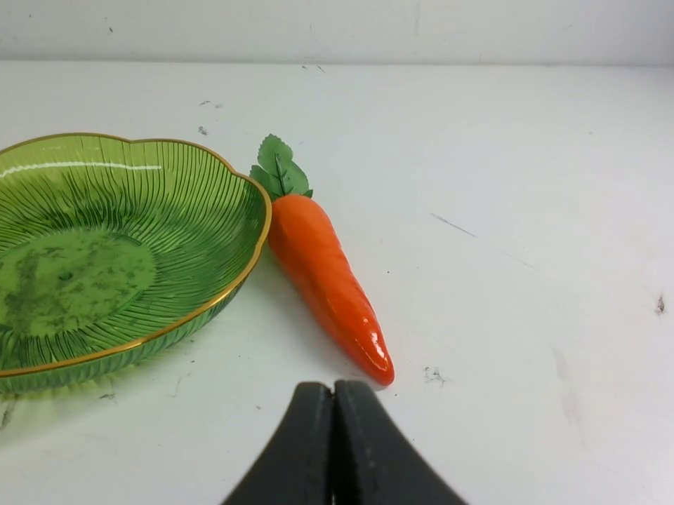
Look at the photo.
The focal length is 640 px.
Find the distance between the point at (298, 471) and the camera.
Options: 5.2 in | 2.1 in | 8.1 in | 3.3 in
3.3 in
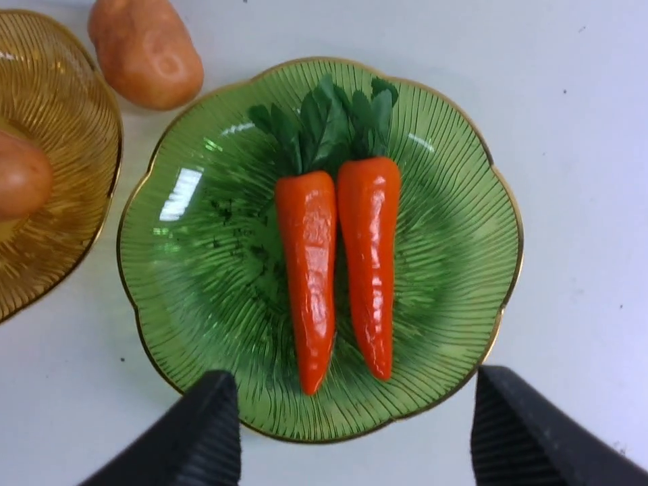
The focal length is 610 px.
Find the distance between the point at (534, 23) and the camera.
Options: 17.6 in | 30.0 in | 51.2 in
17.6 in
